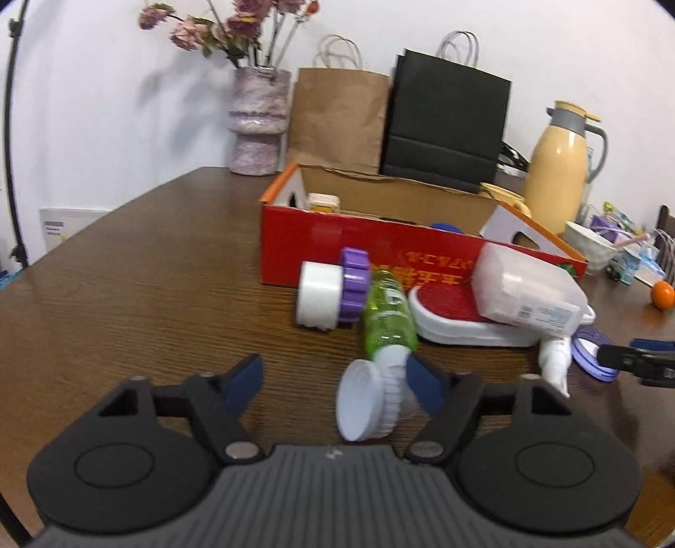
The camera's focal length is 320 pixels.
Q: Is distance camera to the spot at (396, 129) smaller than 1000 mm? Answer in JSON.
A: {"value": true}
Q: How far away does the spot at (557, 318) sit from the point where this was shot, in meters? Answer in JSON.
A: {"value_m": 0.187}
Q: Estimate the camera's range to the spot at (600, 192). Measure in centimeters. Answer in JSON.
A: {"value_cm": 68.9}
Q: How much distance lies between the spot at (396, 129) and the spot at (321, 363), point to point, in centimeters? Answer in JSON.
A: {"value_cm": 55.1}
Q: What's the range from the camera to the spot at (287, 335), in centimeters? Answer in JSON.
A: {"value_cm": 21.6}
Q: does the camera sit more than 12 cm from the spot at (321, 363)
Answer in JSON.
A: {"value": true}
